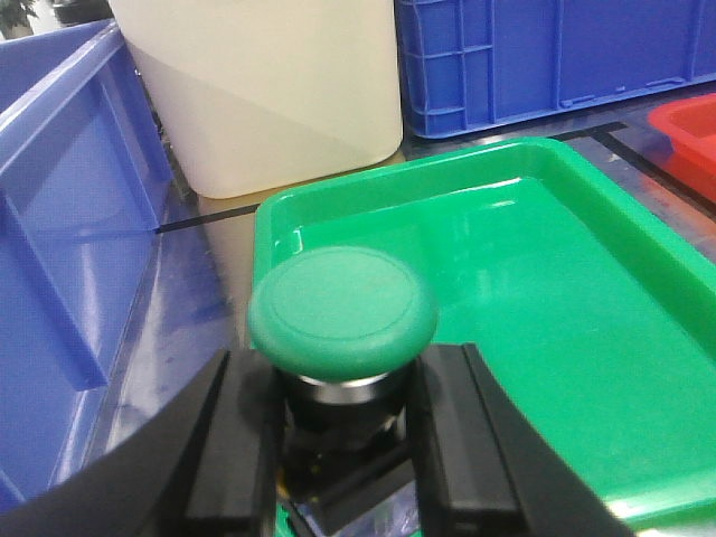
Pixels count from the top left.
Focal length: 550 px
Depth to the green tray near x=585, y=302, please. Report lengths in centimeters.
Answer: 33.7 cm
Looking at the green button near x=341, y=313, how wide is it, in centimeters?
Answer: 3.5 cm
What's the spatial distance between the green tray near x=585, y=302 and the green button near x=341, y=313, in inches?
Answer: 11.0 in
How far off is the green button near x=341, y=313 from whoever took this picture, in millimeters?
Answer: 101 mm
